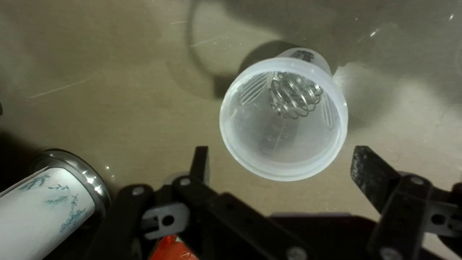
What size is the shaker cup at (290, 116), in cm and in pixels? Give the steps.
Physical span ≈ 9.3 cm
Edge pixels: (227, 148), (341, 91)
Span in pixels = √((341 − 227)² + (148 − 91)²) = 127 px
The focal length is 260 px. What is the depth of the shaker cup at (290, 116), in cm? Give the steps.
Distance from the camera = focal length × physical span ÷ span in pixels = 260 × 9.3 ÷ 127 = 19.0 cm
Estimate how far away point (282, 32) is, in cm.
28.5
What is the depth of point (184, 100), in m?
0.364
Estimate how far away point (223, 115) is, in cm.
19.9
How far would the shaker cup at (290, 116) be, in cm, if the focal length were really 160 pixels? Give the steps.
Distance from the camera = focal length × physical span ÷ span in pixels = 160 × 9.3 ÷ 127 = 11.7 cm
